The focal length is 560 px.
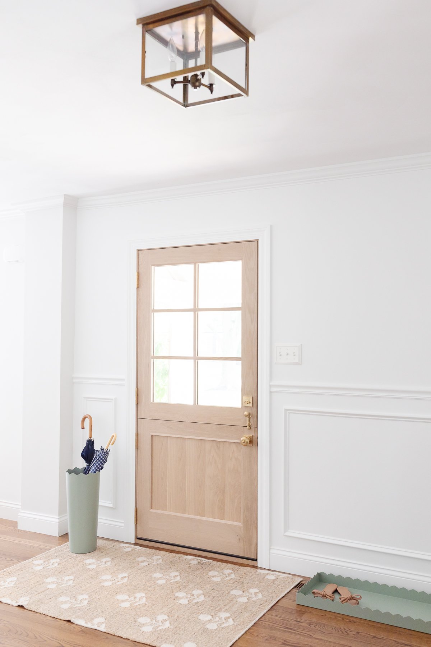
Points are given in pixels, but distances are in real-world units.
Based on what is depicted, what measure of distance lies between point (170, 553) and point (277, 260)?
2.05 m

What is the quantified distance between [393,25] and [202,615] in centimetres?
273

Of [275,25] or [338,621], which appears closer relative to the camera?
[275,25]

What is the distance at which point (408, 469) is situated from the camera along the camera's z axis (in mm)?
3113

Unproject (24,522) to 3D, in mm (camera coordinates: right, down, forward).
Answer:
(-1438, 1497, 4219)

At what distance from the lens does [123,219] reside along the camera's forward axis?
13.5 ft

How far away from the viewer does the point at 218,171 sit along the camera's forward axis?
351 cm

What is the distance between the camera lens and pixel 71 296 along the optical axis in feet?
13.9

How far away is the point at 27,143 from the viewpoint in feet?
9.93

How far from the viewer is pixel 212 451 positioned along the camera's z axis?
370cm

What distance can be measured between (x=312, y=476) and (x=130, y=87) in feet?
7.74

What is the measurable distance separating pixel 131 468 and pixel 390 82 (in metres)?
2.93

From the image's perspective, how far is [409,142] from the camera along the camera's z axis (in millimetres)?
2965

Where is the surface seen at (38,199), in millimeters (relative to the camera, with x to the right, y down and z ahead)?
(-1330, -933, 4211)

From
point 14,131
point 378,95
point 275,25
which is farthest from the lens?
point 14,131

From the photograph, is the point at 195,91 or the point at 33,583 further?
the point at 33,583

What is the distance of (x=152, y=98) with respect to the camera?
2.45 metres

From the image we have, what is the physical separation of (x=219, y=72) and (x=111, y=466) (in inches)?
117

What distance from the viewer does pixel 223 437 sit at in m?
3.67

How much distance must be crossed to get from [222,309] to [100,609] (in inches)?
74.1

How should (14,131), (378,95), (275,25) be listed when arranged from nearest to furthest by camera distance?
(275,25)
(378,95)
(14,131)

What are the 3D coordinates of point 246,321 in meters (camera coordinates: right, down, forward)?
(0.20, -0.01, 3.62)

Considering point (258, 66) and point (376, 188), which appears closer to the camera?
point (258, 66)
